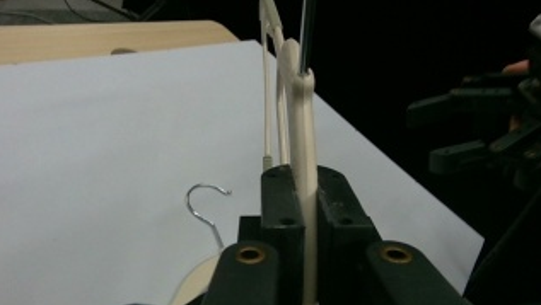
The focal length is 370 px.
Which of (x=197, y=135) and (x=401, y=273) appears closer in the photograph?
(x=401, y=273)

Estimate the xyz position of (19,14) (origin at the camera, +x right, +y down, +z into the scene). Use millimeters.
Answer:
(-968, -533, 1443)

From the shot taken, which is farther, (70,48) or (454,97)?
(70,48)

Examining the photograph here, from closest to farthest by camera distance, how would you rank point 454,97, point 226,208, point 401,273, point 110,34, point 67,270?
1. point 401,273
2. point 67,270
3. point 454,97
4. point 226,208
5. point 110,34

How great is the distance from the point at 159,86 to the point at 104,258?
0.806 feet

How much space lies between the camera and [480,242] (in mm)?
533

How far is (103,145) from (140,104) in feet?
0.27

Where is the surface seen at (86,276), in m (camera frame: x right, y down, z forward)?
(-0.136, 0.092, 0.267)

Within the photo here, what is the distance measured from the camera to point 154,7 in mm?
1445

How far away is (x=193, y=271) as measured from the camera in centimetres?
30.5

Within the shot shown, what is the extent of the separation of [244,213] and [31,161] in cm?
19.7

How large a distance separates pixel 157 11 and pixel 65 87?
1173mm

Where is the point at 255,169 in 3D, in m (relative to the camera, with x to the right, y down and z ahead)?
(-0.018, 0.020, 0.434)

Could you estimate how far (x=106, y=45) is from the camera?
510mm

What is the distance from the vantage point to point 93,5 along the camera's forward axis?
5.520ft

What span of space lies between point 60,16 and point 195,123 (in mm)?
1452

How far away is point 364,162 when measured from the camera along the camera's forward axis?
1.788 ft

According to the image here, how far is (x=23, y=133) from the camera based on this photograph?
13.00 inches

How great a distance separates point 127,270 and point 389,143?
2.932ft

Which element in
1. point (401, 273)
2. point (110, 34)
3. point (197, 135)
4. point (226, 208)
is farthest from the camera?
point (110, 34)

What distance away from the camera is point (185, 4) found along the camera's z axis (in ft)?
4.74

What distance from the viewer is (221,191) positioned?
0.39 metres

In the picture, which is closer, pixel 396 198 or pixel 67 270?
pixel 67 270
